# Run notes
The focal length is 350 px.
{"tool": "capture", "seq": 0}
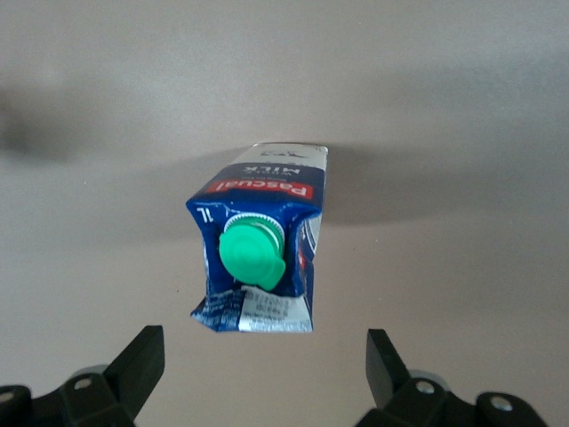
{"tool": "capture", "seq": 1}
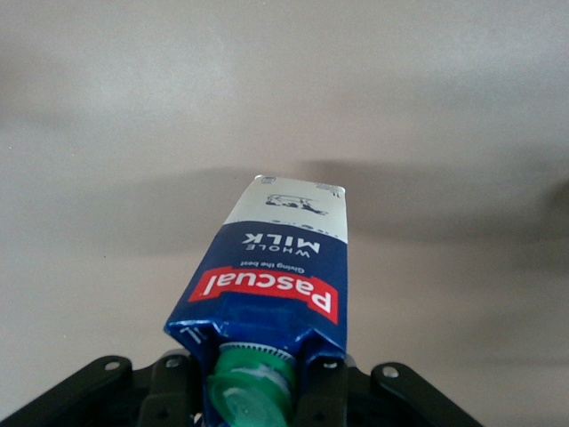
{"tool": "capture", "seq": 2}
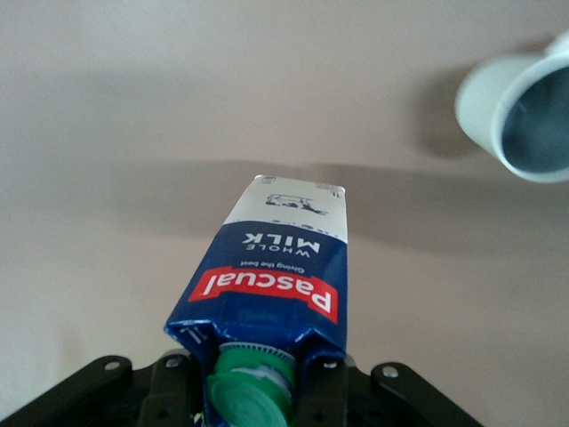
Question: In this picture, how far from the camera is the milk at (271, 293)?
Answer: Close to 12.2cm.

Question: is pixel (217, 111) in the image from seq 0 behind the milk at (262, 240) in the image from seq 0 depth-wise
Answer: yes

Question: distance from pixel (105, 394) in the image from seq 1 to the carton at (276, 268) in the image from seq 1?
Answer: Around 6.9cm.

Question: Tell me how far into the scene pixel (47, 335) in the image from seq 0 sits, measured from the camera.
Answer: Roughly 45.8cm.

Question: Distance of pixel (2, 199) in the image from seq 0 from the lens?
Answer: Close to 39.4cm.

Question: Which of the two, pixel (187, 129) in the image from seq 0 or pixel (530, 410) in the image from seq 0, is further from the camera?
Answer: Pixel (187, 129) in the image from seq 0 is more distant.

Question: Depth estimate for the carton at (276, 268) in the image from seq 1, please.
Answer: Roughly 13.6cm from the viewpoint.

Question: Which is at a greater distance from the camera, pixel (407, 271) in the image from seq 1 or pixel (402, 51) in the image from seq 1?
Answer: My answer is pixel (407, 271) in the image from seq 1.

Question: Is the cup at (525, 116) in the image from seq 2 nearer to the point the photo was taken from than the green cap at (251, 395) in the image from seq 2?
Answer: no

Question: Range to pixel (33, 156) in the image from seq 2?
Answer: I'd say 39.8cm.

